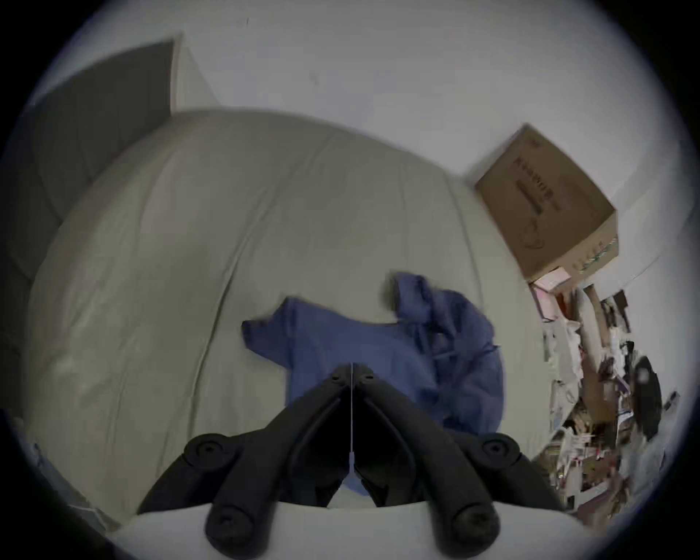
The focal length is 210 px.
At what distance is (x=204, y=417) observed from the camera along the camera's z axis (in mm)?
154

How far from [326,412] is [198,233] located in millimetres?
293

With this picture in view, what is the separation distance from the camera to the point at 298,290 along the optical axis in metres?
0.265

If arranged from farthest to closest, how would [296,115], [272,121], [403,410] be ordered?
[296,115], [272,121], [403,410]

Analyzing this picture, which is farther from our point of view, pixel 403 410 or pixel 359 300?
pixel 359 300

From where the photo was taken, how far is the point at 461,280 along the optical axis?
1.352ft

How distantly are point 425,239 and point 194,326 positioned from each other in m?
0.433

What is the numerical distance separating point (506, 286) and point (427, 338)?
0.417 meters

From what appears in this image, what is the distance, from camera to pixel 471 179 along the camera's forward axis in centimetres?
87.8

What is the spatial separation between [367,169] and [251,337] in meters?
0.457

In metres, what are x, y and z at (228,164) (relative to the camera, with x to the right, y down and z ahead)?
(-0.235, -0.225, 0.316)

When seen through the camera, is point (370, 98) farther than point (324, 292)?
Yes

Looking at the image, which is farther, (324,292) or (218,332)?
(324,292)

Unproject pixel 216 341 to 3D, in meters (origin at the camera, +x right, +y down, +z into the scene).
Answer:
(-0.152, 0.068, 0.197)

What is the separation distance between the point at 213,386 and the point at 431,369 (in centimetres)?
28.4

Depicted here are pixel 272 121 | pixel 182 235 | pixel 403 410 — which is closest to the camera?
pixel 403 410

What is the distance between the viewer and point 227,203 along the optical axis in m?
0.279

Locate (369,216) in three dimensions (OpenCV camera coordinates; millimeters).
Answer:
(37, -125, 385)

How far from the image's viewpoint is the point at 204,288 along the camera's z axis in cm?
21.5

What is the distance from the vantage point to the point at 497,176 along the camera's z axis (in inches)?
30.27

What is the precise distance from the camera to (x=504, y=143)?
0.687 metres

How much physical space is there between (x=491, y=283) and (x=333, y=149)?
0.541m

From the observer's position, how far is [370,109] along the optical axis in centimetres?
63.3
